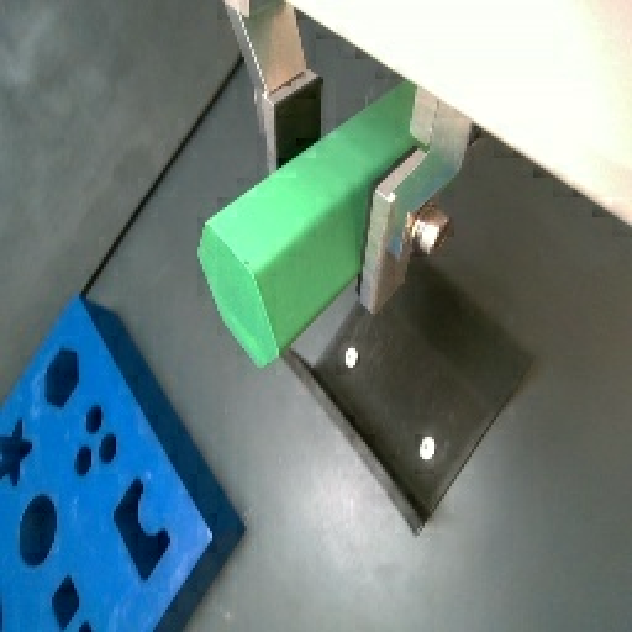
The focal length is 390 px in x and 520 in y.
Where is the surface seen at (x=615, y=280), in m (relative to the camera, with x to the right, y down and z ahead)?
(0.212, -0.020, 0.264)

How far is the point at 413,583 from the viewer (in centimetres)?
26.5

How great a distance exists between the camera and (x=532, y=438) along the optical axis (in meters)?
0.261

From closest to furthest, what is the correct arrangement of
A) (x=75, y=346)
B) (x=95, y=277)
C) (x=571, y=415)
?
(x=571, y=415) → (x=75, y=346) → (x=95, y=277)

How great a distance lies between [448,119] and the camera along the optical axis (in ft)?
0.333

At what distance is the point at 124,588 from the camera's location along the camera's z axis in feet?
0.928

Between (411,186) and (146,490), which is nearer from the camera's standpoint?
(411,186)

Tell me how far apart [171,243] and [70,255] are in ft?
0.376

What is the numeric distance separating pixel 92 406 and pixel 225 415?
0.114m

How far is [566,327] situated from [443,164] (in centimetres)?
21.4

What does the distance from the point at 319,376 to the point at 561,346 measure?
173mm

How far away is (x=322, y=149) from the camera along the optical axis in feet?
0.458

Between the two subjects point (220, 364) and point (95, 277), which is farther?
point (95, 277)

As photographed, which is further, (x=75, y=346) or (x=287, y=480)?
(x=75, y=346)

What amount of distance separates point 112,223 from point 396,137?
372 mm

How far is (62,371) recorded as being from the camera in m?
0.370

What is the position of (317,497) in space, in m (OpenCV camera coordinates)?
(0.007, 0.104, 0.300)

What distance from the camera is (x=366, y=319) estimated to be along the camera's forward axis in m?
0.311

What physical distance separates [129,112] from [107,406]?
0.232m

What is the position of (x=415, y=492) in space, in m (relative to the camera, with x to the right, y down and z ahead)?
(0.076, 0.092, 0.271)

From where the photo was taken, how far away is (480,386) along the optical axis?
26.9cm

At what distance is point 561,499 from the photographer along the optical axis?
24.7 cm

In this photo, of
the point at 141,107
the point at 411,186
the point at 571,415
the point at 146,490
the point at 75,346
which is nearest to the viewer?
the point at 411,186
